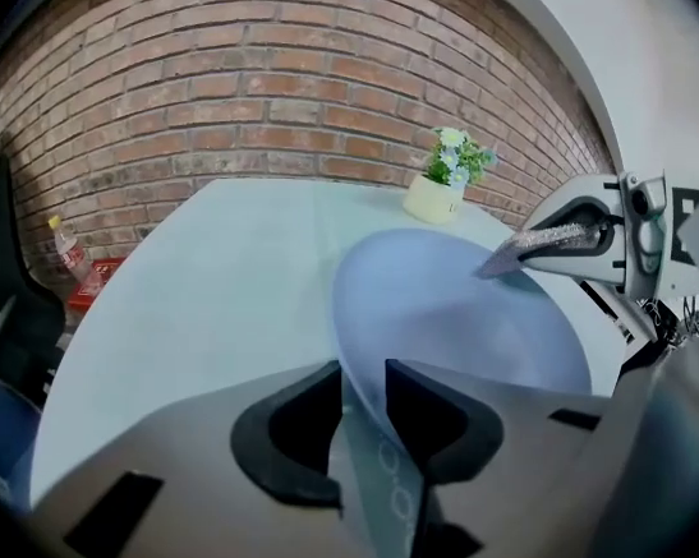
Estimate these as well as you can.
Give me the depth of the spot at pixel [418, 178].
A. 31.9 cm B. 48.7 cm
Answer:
A
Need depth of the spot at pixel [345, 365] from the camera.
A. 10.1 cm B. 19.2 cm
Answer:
A
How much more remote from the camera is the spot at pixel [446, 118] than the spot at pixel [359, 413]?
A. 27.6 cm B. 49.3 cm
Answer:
A
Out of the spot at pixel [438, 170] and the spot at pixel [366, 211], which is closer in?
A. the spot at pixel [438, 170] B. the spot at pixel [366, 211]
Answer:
A
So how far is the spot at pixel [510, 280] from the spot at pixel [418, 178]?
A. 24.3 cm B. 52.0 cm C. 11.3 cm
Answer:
A
